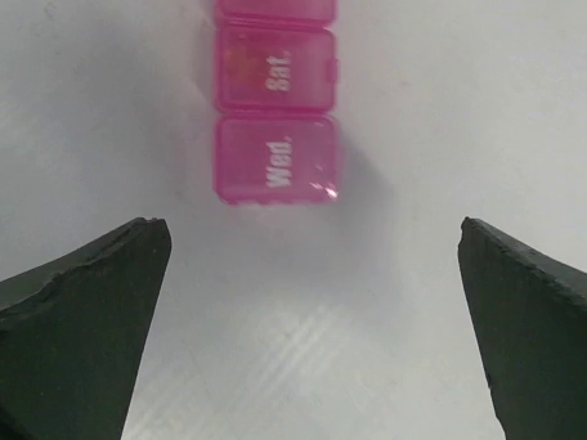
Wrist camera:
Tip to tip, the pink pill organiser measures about 39 mm.
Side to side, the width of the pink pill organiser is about 27 mm.
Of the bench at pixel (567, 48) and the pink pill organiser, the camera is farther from the bench.
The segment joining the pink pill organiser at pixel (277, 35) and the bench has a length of 141 mm.
